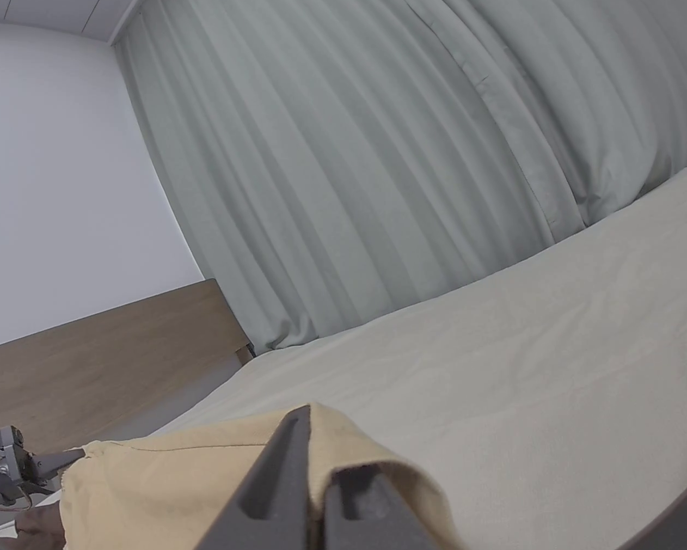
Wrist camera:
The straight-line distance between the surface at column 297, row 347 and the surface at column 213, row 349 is 39.2 centimeters.
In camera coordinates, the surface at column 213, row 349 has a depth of 119.2 centimeters.
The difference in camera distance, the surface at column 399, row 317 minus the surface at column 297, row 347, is -25.8 centimeters.
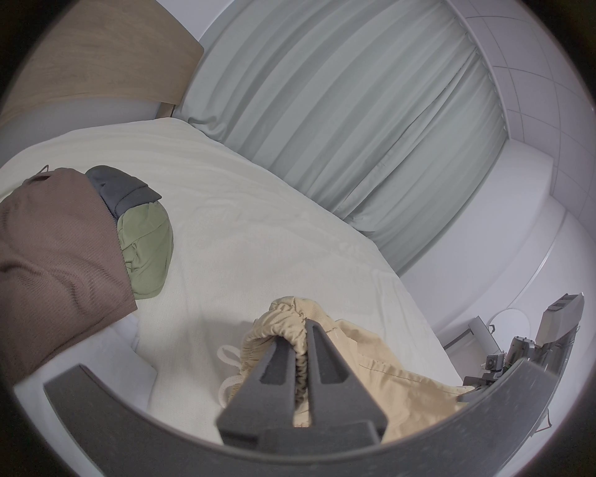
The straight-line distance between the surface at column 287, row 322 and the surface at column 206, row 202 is 38.3 centimeters.
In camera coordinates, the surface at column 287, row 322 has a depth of 7.6 centimeters.
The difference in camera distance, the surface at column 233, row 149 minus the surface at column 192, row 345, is 79.8 centimeters.
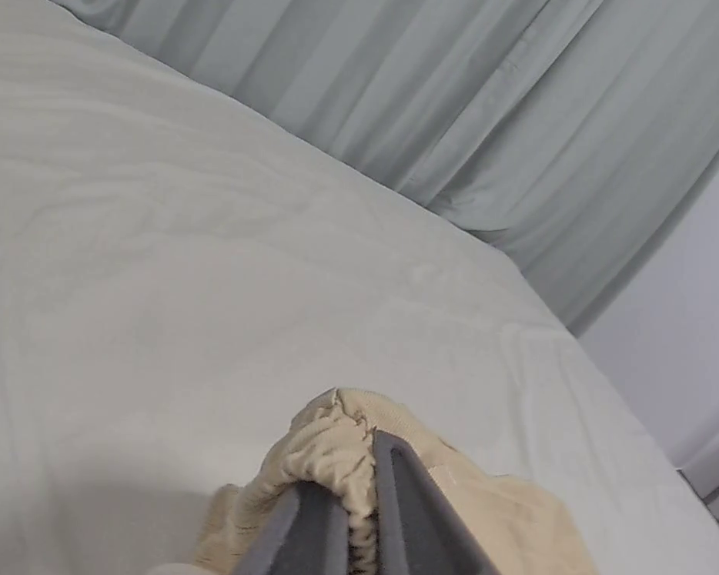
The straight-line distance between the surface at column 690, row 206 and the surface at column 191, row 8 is 228.4 centimeters.
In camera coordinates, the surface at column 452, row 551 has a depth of 5.9 centimeters.
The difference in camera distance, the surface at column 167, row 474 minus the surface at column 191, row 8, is -60.1 centimeters.
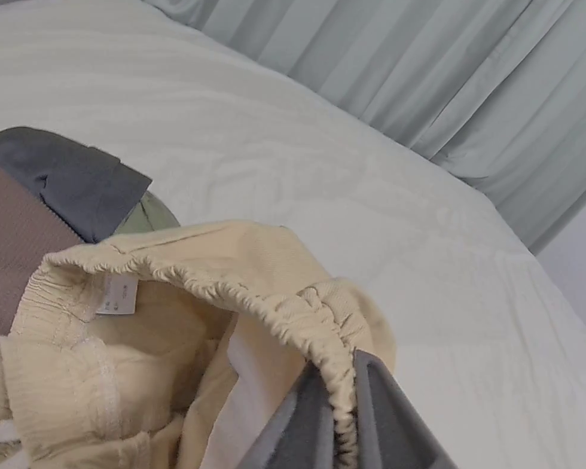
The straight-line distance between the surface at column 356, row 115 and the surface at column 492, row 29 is 67.5 centimeters.
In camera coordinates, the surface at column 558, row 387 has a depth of 42.8 centimeters.
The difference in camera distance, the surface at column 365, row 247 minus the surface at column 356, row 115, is -68.7 centimeters.
